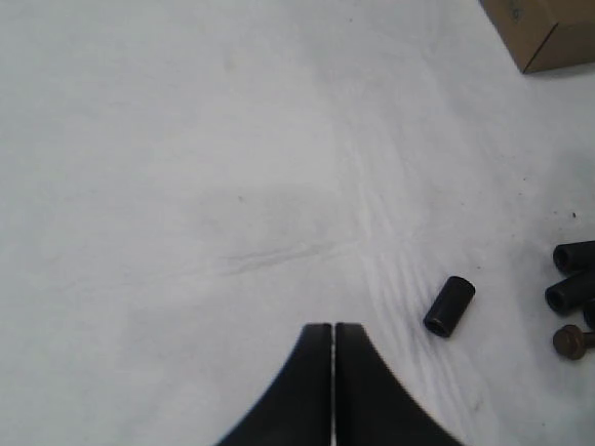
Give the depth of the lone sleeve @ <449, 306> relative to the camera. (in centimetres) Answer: 29.1
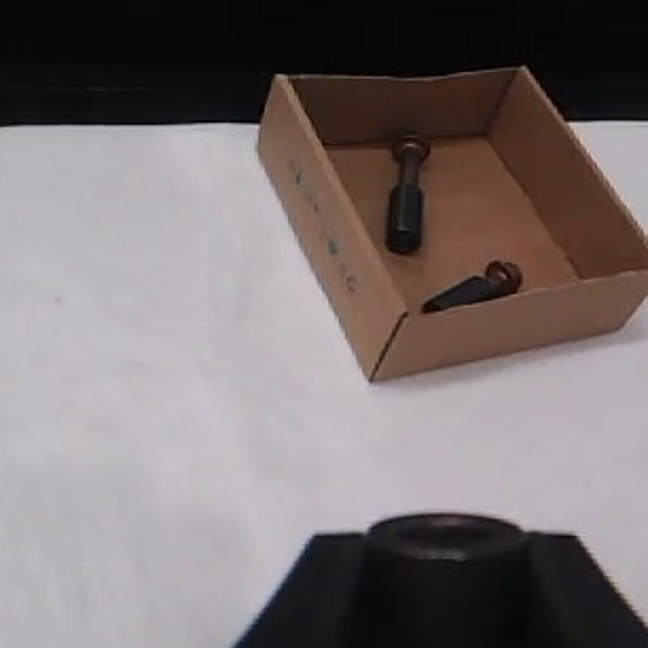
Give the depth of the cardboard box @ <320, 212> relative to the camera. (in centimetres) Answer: 47.4
